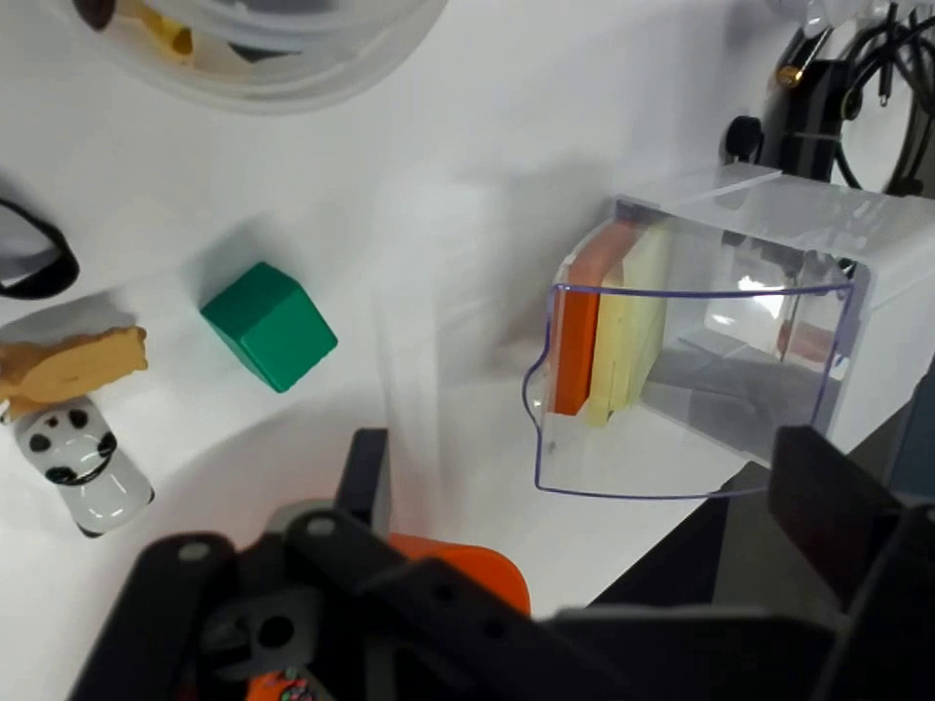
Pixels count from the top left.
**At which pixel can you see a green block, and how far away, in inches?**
271,325, 9.7 in

